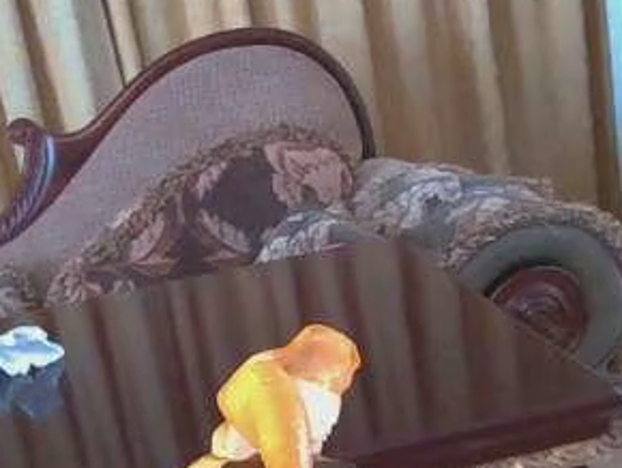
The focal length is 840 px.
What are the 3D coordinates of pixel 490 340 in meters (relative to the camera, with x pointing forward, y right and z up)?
(0.581, 0.121, -0.073)

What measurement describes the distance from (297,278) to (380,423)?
12.51 inches

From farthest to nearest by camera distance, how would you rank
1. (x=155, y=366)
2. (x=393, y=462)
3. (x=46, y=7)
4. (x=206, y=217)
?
(x=46, y=7) → (x=206, y=217) → (x=155, y=366) → (x=393, y=462)

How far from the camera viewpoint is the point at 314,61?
6.668 ft

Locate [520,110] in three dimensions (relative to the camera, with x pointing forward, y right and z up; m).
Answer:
(2.746, 0.656, 0.387)

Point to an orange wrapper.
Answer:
(288, 398)

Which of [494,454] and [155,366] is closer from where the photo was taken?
[494,454]

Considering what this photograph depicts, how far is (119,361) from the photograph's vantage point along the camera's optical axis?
2.107 feet

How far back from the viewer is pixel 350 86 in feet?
6.791

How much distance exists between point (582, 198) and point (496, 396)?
244.7cm

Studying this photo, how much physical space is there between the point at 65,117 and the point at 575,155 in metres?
1.613

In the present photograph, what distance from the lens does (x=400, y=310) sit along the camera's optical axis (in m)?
0.665

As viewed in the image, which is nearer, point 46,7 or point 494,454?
point 494,454

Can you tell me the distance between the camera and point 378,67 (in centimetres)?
264.2

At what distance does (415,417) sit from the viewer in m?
0.487

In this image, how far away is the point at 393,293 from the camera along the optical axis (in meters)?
0.704

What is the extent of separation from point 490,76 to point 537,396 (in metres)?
2.252

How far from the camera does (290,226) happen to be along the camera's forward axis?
4.839ft
